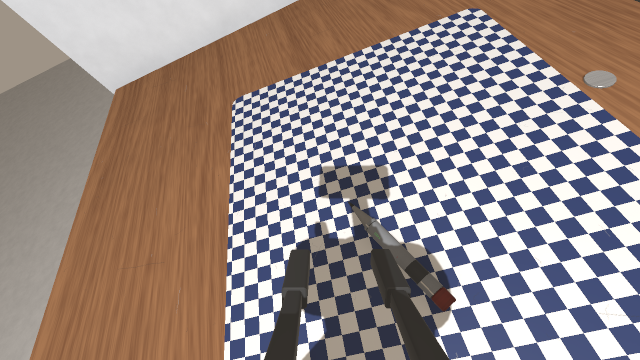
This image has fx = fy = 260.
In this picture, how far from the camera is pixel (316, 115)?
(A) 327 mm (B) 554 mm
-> A
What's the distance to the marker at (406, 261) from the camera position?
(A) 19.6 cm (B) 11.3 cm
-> A
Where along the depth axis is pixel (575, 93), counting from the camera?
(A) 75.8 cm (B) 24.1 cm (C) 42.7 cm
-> B
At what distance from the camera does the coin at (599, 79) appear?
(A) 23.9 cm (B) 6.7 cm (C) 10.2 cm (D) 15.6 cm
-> A
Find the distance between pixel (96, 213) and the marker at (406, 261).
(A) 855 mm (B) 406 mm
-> B
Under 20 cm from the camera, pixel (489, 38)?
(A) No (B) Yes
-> A
